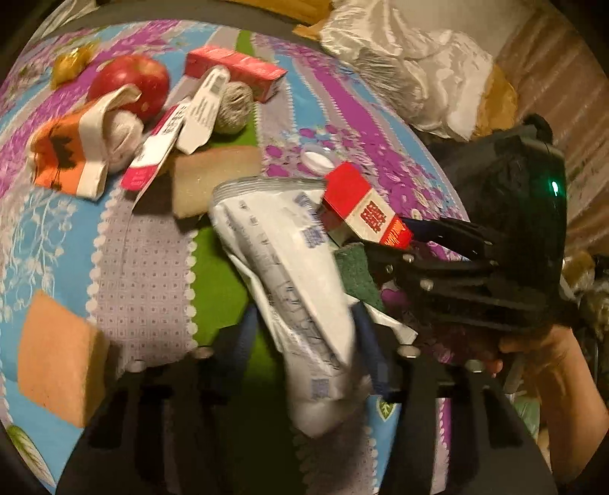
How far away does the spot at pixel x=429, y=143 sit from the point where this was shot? 111.3 centimetres
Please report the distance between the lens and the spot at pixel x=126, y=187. 9.9 centimetres
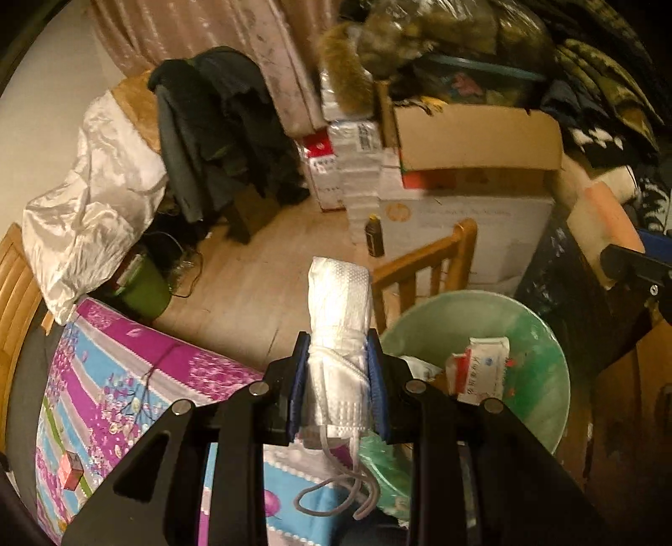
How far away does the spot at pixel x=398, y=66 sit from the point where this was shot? 35.9 centimetres
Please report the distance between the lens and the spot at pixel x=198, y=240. 138.8 centimetres
